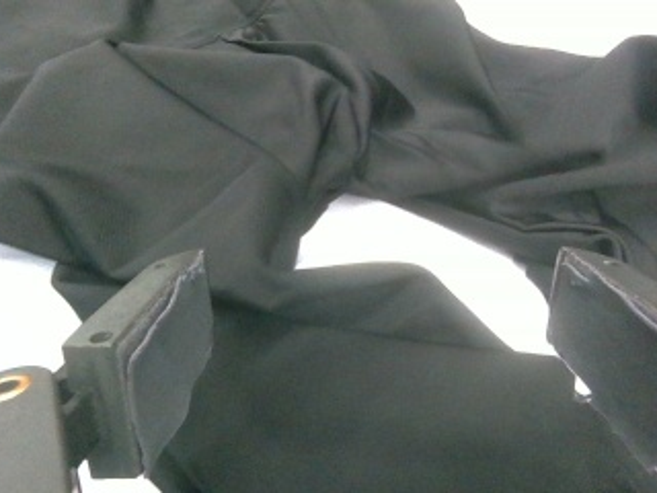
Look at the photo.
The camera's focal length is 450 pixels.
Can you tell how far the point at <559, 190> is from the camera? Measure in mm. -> Approx. 196 mm
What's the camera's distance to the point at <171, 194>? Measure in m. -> Approx. 0.172 m
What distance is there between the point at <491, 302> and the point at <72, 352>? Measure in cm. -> Approx. 15.2 cm
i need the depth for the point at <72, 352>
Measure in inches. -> Approx. 2.5 in
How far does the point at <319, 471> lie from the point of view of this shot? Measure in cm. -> Approx. 12.9 cm
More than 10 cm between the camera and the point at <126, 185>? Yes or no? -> Yes
